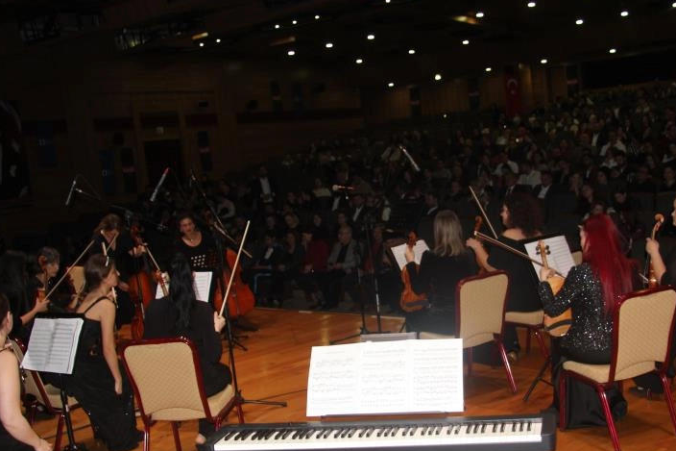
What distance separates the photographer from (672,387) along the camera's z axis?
493 cm

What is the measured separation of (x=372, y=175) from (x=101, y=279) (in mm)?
10199

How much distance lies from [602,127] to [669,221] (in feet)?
18.1

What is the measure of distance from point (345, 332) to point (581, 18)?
13267mm

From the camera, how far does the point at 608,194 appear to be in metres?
9.35

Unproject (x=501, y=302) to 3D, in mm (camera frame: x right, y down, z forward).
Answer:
(1099, 515, 5166)

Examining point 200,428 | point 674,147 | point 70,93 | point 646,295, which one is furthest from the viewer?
point 70,93

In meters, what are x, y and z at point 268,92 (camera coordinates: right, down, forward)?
(-1.87, -3.57, 21.29)

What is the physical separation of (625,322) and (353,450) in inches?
75.7

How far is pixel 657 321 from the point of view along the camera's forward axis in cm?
399

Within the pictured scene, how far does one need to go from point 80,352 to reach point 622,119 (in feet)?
38.0

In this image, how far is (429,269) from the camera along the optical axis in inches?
224

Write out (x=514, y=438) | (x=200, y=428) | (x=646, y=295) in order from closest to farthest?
1. (x=514, y=438)
2. (x=646, y=295)
3. (x=200, y=428)

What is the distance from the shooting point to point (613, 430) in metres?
3.96

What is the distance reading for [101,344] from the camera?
4776mm

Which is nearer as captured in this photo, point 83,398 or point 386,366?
point 386,366

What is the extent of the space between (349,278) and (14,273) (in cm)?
396

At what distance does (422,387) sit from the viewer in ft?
8.94

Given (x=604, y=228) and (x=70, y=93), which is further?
(x=70, y=93)

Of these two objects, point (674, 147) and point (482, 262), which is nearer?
point (482, 262)

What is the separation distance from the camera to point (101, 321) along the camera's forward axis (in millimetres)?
4713

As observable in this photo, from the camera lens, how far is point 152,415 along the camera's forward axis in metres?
4.29

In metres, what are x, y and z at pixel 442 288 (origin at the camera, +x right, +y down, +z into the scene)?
(0.76, 0.46, 5.63)
